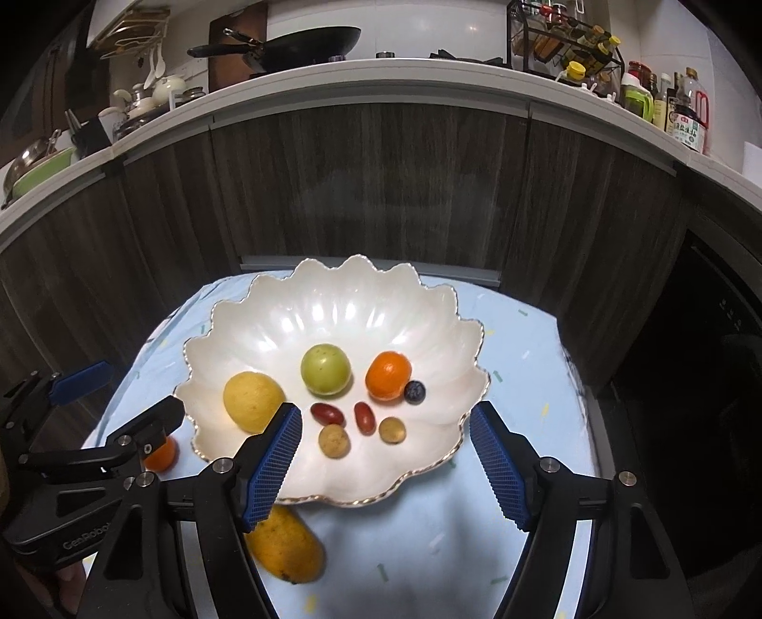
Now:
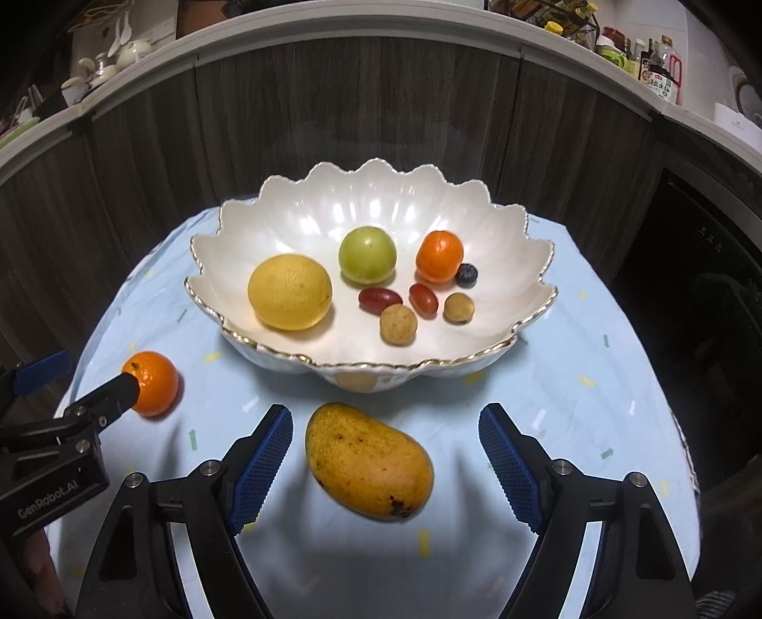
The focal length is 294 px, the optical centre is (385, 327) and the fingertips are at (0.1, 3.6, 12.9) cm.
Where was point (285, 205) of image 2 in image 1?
[270, 304]
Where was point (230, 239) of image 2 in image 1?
[219, 338]
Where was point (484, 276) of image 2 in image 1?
[433, 393]
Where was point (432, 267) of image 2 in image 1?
[377, 388]
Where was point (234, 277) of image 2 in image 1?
[218, 375]
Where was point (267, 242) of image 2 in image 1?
[252, 339]
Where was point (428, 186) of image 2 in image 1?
[402, 290]
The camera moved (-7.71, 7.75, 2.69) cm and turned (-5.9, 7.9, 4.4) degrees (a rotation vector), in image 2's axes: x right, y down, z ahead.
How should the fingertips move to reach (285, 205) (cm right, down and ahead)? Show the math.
Match in image 1: (270, 304)
Lens distortion: too large to triangulate
Estimated depth ~ 27.5 cm
Right of the camera ~ -10.4 cm
Down from the camera ~ -12.7 cm
From the fingertips = (right, down, depth) - fingertips = (-10.4, -12.7, 27.5) - (0.1, 3.6, 12.9) = (-10.5, -16.3, 14.6) cm
Is that point where the fingertips would close? no
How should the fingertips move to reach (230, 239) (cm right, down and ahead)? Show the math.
Match in image 1: (219, 338)
Lens distortion: too large to triangulate
Estimated depth ~ 22.4 cm
Right of the camera ~ -13.6 cm
Down from the camera ~ -7.7 cm
From the fingertips = (right, down, depth) - fingertips = (-13.6, -7.7, 22.4) - (0.1, 3.6, 12.9) = (-13.7, -11.3, 9.5) cm
Is that point where the fingertips would close? no
